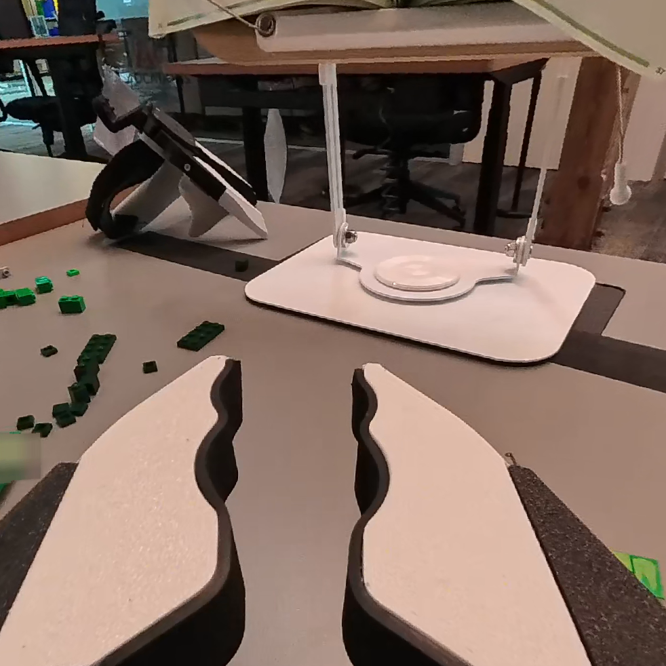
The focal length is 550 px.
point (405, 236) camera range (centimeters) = 53
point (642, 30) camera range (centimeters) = 28
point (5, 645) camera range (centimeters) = 6
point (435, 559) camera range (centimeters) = 7
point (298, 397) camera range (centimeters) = 30
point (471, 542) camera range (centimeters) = 8
